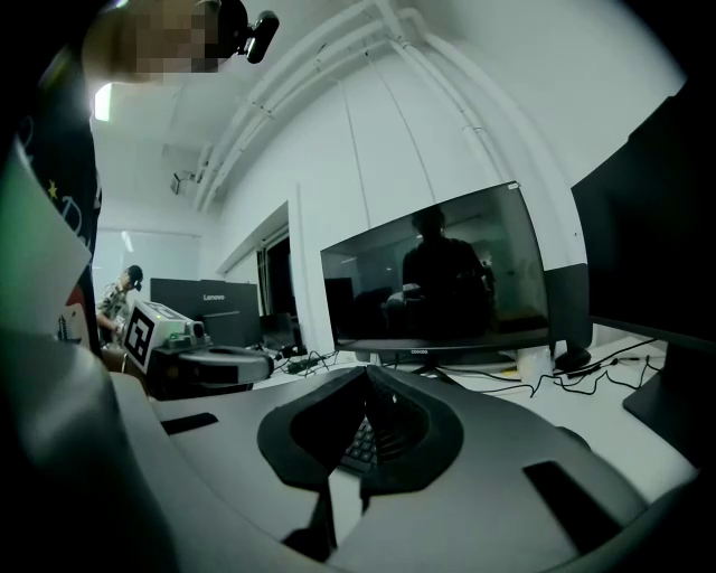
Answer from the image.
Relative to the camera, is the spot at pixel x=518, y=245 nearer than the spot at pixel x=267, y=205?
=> Yes.
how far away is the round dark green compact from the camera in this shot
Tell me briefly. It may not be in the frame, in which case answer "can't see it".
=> can't see it
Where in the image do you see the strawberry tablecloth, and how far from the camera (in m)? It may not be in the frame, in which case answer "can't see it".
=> can't see it
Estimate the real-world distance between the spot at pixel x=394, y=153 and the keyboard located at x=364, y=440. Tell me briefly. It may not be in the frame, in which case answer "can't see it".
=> Just about 1.003 meters.
